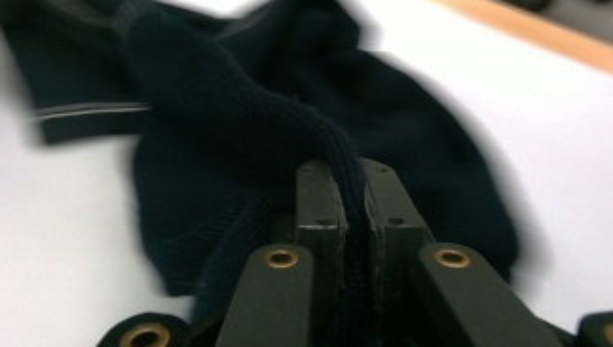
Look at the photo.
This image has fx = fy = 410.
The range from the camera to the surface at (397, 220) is 8.5 cm.
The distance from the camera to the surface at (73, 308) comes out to 20.4 cm.
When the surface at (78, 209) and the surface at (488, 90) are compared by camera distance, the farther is the surface at (488, 90).
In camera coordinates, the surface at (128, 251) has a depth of 22.5 cm.
